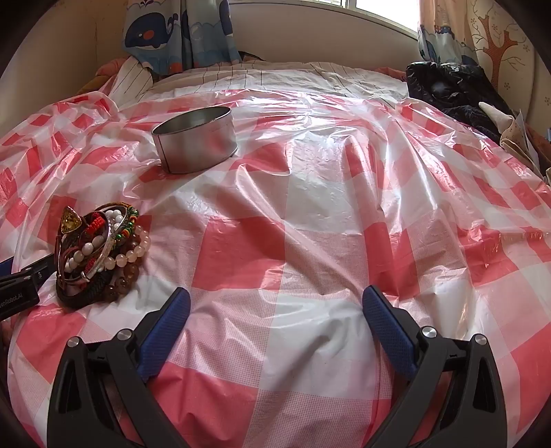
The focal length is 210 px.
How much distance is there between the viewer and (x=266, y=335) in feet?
0.32

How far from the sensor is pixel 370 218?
0.454 ft

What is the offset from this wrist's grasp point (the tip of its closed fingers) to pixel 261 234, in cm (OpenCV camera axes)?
(-1.2, -3.4, 1.3)

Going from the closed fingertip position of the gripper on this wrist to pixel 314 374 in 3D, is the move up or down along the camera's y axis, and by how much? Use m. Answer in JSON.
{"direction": "down", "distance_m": 0.031}

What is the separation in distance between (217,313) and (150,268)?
60mm

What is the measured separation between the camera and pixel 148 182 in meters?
0.19

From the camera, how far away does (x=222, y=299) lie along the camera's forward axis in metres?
0.11

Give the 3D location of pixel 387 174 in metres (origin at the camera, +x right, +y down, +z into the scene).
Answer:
(0.100, -0.051, 0.169)

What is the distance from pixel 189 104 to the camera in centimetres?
36.8

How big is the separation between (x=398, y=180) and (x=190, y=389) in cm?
21.4

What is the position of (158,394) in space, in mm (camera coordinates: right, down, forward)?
(-56, 78, 66)

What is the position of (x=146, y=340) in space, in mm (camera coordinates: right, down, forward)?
(-51, 43, 63)

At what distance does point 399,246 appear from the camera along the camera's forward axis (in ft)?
0.40

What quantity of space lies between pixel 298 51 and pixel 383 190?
3.491ft

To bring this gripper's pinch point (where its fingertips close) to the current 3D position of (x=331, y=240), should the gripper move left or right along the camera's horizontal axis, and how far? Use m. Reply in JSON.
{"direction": "right", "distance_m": 0.034}

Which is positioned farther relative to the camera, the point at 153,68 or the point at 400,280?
the point at 153,68

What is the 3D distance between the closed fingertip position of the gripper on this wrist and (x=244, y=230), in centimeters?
4.7

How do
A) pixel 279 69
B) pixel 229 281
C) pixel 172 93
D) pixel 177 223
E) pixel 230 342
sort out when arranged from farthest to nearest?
pixel 279 69
pixel 172 93
pixel 177 223
pixel 229 281
pixel 230 342

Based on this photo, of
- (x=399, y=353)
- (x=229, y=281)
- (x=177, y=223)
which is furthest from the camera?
(x=177, y=223)

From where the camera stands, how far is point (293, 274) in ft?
0.40

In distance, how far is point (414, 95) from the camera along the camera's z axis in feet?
1.68

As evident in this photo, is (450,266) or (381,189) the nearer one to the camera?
(450,266)

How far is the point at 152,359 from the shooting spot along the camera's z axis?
0.206ft

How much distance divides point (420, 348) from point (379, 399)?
39 mm

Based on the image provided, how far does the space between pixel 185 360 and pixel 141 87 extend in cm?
90.3

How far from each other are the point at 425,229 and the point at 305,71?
32.48 inches

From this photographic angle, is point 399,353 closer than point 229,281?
Yes
